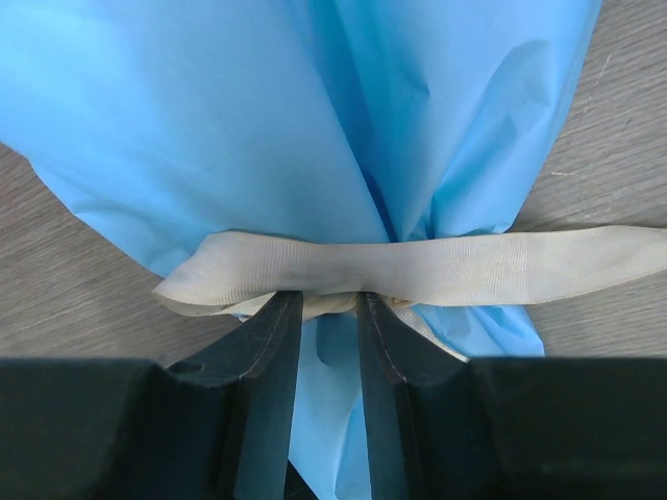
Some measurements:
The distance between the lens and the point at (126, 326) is 23.8 centimetres.
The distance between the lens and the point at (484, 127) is 12.0 centimetres.
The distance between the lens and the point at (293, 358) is 12.0 centimetres.
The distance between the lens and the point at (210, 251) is 13.8 centimetres.
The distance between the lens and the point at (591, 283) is 15.8 centimetres.
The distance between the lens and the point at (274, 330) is 9.9 centimetres.
